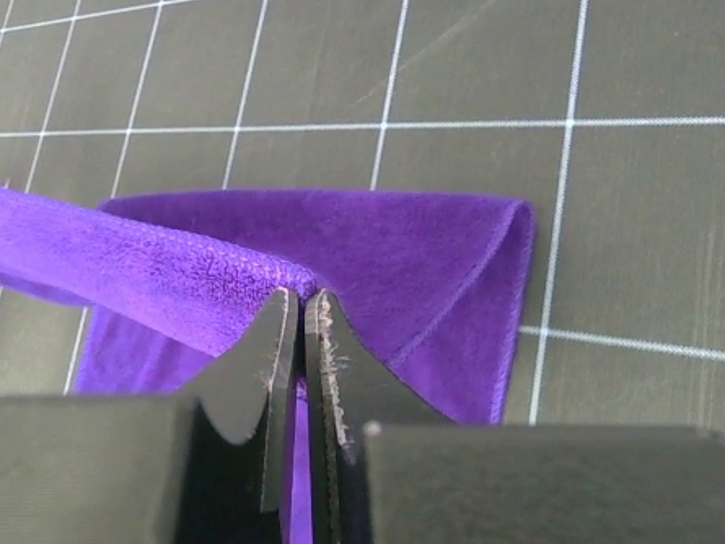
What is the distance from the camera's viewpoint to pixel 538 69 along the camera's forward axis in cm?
34.3

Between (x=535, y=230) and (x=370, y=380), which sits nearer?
(x=370, y=380)

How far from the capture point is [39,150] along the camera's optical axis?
1.681ft

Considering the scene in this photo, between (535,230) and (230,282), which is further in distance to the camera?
(535,230)

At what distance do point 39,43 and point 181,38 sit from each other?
175 millimetres

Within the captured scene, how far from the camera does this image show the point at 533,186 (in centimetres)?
33.3

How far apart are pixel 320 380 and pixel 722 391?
241mm

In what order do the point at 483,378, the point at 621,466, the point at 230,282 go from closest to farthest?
the point at 621,466 → the point at 230,282 → the point at 483,378

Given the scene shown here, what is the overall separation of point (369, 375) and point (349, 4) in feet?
1.191

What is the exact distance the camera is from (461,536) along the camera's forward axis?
33 mm

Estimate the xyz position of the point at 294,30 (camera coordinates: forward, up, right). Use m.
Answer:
(0.420, 0.164, -0.046)

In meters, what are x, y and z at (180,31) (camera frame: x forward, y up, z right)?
(0.468, 0.184, -0.139)

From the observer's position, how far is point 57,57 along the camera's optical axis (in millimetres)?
528

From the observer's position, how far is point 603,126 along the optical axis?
32.4cm

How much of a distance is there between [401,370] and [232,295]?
0.593 ft

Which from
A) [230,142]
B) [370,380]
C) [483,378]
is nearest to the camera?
[370,380]

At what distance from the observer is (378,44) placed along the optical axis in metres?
0.390

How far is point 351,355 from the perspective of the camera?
0.340ft

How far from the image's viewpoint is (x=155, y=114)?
461 mm

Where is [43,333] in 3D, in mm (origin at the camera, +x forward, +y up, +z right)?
(466, -46, -241)

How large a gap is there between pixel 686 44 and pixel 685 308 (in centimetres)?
12.9

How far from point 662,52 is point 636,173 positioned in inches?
2.48

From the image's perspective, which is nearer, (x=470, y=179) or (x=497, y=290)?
(x=497, y=290)
